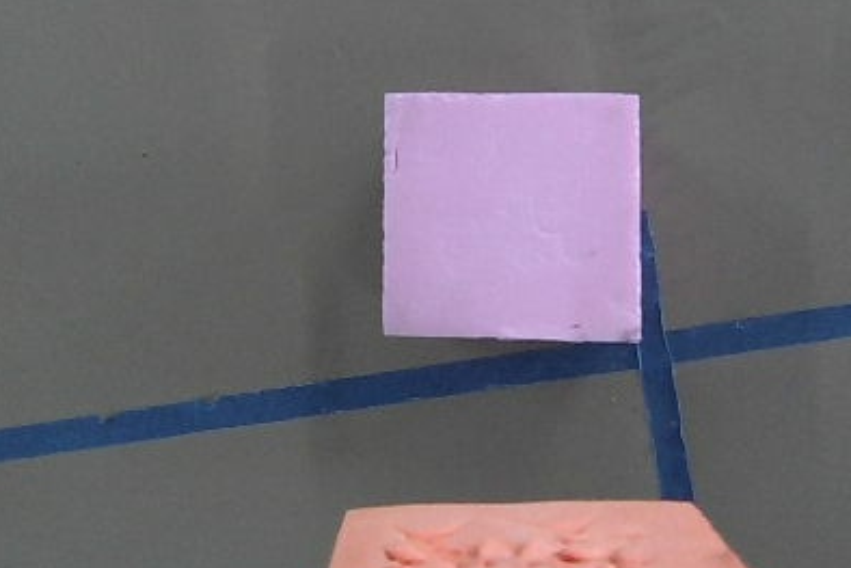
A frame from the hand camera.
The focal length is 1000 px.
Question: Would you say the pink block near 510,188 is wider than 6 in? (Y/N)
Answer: N

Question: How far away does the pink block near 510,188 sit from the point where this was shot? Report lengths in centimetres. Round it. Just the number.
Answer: 24

